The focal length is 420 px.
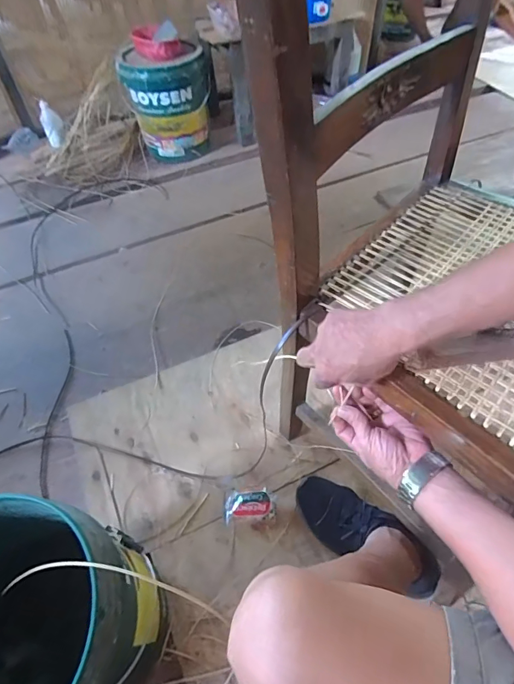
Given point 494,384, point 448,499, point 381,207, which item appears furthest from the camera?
point 381,207

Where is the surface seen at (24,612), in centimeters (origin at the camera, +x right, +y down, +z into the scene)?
(-32.2, 37.6, 58.6)

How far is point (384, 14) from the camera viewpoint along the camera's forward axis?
2.040 meters

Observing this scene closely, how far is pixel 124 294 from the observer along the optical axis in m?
1.209

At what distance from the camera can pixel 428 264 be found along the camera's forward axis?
0.588 meters

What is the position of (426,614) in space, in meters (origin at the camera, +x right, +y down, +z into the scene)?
(0.146, 0.235, 0.347)

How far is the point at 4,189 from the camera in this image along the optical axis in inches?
62.17

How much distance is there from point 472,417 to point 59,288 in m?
1.177

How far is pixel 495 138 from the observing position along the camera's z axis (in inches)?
60.48

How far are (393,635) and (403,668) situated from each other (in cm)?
2.0

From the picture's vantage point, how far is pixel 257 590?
337 millimetres

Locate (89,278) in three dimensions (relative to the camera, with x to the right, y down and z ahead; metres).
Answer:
(-0.497, -0.189, 1.270)

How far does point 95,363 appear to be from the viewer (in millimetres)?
1075

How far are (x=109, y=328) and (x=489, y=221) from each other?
0.920 meters

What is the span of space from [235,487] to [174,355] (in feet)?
1.310

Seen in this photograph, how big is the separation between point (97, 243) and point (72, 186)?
350 mm

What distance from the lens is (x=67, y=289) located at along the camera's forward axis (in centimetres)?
125.0

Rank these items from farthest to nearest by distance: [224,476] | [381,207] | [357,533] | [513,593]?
[381,207] > [224,476] > [357,533] > [513,593]

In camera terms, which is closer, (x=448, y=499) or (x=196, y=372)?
(x=448, y=499)

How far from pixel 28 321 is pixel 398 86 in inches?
42.51

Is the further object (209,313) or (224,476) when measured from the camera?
(209,313)

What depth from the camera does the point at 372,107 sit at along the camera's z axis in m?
0.492

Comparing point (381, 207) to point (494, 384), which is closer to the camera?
point (494, 384)
